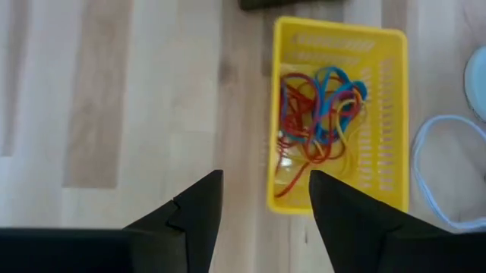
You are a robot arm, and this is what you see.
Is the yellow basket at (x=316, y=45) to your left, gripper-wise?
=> no
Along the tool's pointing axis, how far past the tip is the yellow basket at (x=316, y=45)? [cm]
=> 14.2 cm
